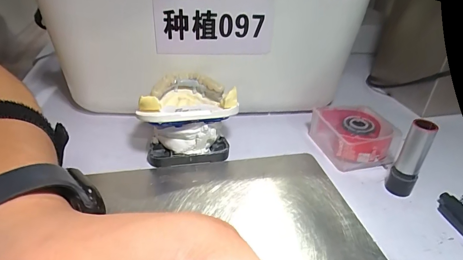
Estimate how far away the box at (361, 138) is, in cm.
28.2
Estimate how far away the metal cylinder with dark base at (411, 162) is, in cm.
23.1
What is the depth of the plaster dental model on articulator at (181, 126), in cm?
27.1
